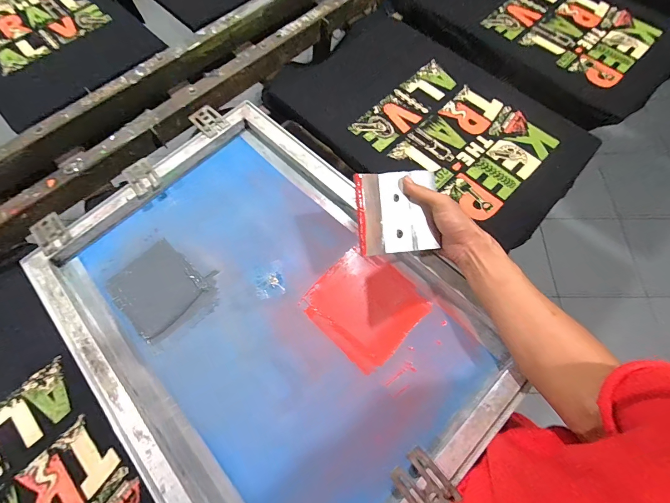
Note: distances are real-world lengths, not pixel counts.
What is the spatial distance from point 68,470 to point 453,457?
1.792 feet

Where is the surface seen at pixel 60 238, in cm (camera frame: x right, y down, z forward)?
(-49.6, -2.4, 58.7)

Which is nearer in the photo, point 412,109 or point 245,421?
point 245,421

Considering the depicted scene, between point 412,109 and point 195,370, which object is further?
point 412,109

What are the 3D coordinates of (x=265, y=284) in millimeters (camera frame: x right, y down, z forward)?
(-117, 54, 548)

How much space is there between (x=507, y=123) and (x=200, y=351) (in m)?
0.756

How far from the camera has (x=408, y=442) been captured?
1.455 ft

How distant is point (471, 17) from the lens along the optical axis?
2.782 feet

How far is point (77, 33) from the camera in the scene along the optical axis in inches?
32.96

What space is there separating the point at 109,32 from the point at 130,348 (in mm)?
837

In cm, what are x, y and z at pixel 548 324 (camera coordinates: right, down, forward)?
(25.7, 8.8, 39.3)

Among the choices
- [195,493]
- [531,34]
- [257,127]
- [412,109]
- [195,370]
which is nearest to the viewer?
[195,493]

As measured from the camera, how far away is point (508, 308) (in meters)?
0.418

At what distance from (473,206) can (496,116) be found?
237 mm

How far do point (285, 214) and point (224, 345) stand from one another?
9.41 inches

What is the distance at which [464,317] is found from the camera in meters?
0.498

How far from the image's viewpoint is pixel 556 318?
1.289ft

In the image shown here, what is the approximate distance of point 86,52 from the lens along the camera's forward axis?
0.824 meters

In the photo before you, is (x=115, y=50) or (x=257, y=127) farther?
(x=115, y=50)

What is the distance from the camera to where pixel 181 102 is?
2.271 feet

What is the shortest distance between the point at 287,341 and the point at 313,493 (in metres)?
0.202

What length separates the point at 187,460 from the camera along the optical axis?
0.451 metres

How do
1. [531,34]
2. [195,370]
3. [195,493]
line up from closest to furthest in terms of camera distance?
[195,493] → [195,370] → [531,34]
